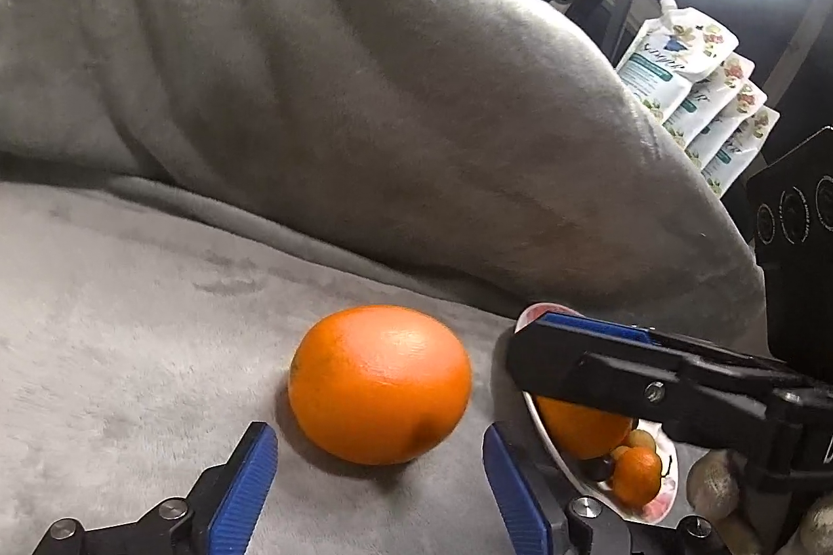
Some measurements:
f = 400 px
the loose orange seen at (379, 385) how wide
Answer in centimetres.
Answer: 7.2 centimetres.
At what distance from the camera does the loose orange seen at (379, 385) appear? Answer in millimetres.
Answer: 133 millimetres.
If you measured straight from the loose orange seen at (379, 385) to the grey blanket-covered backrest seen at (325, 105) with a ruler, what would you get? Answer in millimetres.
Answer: 136 millimetres.
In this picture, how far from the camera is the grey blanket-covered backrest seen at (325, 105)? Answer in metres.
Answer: 0.174 metres.
